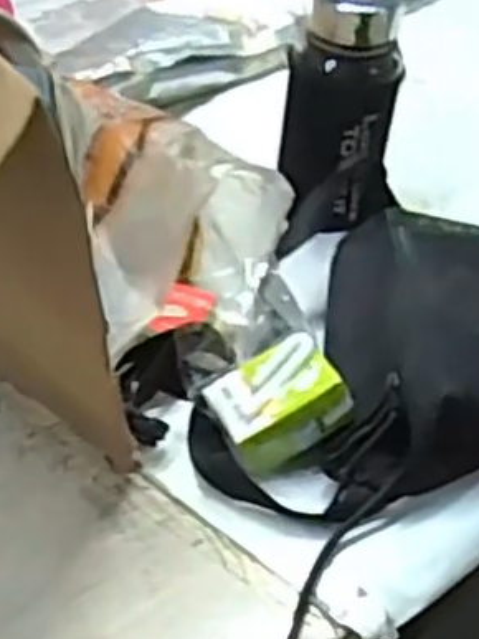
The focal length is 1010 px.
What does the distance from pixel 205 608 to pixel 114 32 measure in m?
0.622

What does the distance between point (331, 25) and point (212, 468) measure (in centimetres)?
34.3

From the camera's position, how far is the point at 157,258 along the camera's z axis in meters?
0.658

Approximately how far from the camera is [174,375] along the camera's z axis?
25.08 inches

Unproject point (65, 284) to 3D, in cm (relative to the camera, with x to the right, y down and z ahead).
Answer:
(-8.8, -1.7, 50.6)

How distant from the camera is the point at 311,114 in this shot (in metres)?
0.798

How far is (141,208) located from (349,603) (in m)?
0.295

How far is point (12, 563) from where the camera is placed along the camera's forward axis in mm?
555

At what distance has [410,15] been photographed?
1.209 m

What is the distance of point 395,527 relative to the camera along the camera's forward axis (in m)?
0.585

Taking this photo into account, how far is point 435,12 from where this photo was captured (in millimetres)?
1217

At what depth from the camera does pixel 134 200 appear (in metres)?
0.688

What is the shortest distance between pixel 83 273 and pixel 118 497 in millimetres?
165

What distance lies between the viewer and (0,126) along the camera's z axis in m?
0.434

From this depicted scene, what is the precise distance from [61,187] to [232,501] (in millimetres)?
231

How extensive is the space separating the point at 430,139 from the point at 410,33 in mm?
237

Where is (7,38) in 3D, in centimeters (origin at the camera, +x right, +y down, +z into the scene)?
(-15.9, -18.9, 70.6)

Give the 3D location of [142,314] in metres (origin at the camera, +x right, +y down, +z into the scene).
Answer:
(-0.061, -0.003, 0.640)
